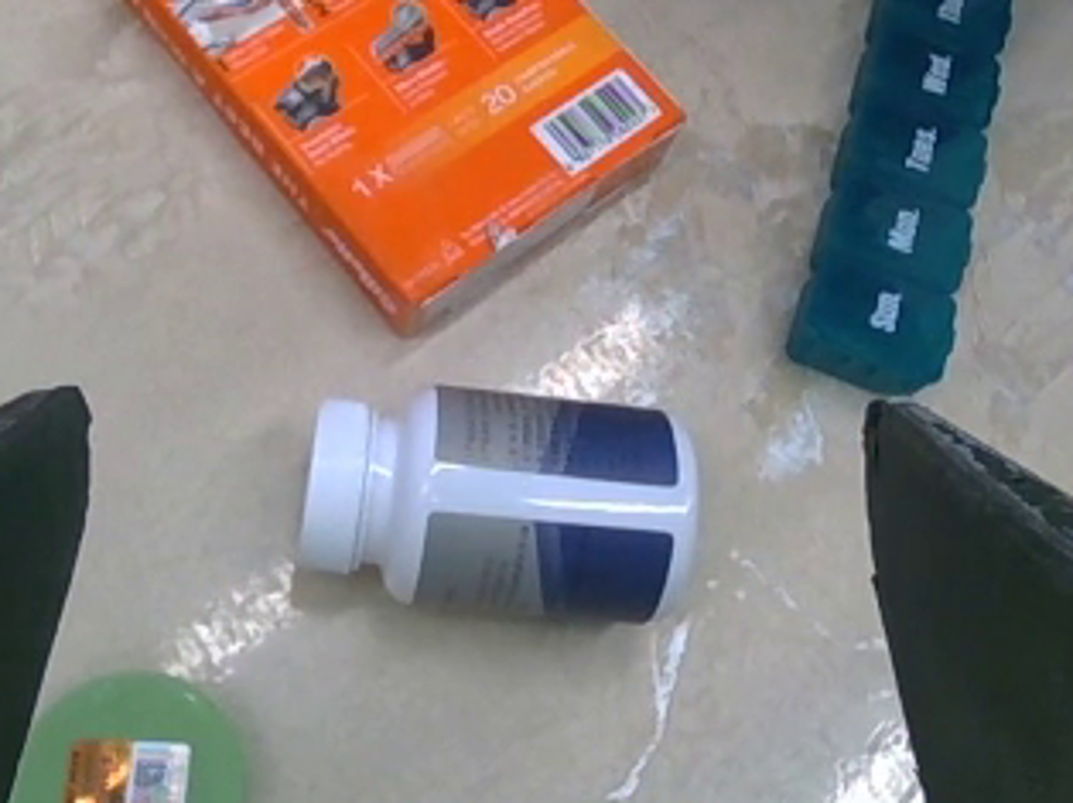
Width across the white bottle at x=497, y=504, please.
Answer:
~0.048 m
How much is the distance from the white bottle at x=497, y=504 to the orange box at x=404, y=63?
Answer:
~0.131 m
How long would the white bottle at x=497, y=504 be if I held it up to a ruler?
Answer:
~0.085 m
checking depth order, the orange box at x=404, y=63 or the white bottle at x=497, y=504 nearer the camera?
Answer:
the white bottle
